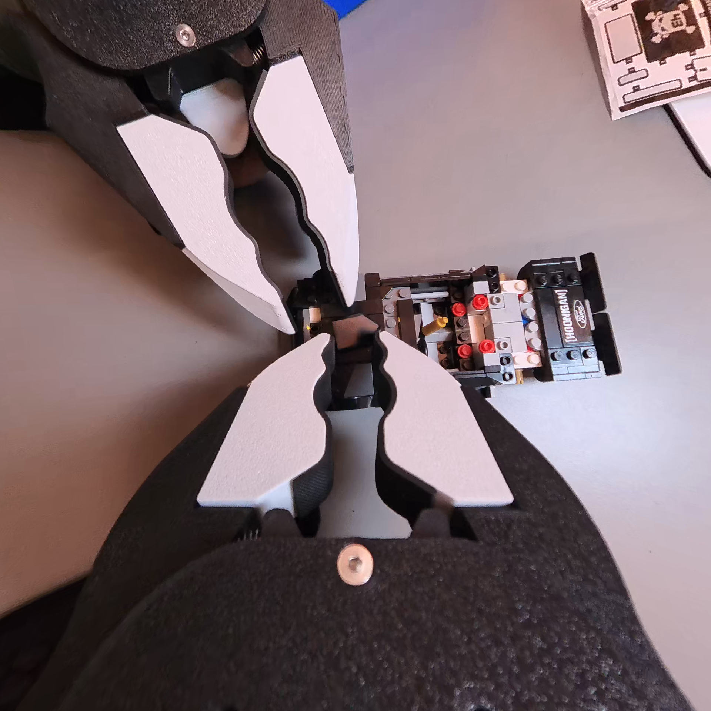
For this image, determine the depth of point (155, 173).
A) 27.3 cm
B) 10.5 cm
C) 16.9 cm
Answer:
B)
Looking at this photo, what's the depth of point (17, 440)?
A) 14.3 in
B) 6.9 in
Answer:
B)
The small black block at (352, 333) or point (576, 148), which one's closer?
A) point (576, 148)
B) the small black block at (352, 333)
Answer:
B)
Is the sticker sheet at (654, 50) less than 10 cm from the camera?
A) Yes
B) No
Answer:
B)
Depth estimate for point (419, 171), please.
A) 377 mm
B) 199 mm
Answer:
B)
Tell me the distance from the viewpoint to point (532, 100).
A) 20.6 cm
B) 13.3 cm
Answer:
A)
